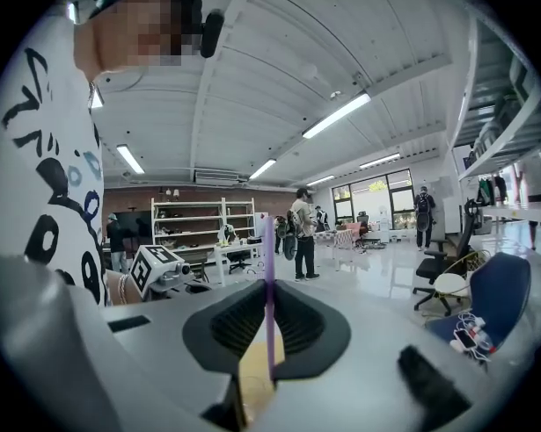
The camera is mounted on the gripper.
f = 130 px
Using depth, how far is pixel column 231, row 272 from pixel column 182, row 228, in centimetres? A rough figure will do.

Straight line: 213 centimetres.

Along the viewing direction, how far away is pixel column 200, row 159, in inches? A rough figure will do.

Maybe 122 inches.

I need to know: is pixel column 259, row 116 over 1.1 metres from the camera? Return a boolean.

true

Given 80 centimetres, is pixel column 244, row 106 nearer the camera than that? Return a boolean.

false

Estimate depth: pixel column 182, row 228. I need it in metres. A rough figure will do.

Roughly 3.66 metres from the viewpoint.

